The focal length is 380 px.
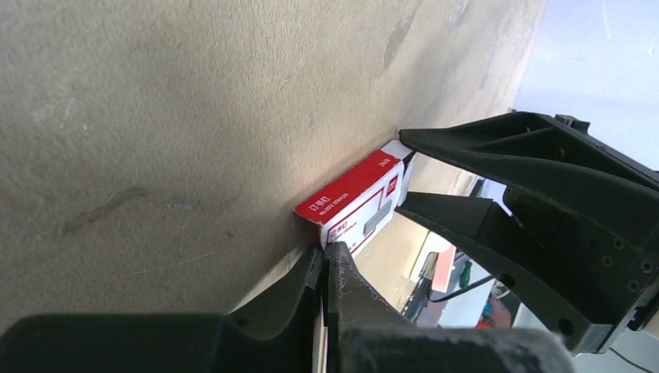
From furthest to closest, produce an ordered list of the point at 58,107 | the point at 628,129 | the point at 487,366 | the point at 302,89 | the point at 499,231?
1. the point at 628,129
2. the point at 499,231
3. the point at 302,89
4. the point at 58,107
5. the point at 487,366

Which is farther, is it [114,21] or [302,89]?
[302,89]

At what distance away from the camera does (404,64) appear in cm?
18.0

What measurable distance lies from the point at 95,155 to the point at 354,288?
6.4 centimetres

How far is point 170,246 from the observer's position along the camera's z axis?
0.316 feet

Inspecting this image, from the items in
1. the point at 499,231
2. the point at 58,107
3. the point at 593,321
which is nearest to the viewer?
the point at 58,107

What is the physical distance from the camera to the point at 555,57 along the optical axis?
628 millimetres

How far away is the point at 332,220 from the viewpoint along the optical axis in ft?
0.470

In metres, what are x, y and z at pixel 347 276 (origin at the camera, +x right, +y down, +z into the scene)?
(0.005, 0.025, 0.105)

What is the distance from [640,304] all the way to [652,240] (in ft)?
0.118

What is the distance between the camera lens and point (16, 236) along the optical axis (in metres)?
0.065

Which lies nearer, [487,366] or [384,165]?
[487,366]

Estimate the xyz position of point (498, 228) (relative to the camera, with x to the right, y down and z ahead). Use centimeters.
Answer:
(9.5, 2.3, 20.5)

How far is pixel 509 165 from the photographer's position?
0.559 ft

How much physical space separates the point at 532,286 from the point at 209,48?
0.176 m

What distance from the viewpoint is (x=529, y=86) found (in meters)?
0.685

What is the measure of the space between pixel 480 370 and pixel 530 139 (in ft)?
0.622

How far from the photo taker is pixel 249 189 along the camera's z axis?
114 mm

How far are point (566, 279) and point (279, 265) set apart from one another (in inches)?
5.44

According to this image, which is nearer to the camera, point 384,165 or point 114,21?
point 114,21

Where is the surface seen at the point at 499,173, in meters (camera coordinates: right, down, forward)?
(0.081, -0.006, 0.173)

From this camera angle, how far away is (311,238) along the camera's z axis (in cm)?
15.4

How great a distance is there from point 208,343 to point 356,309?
5.3cm
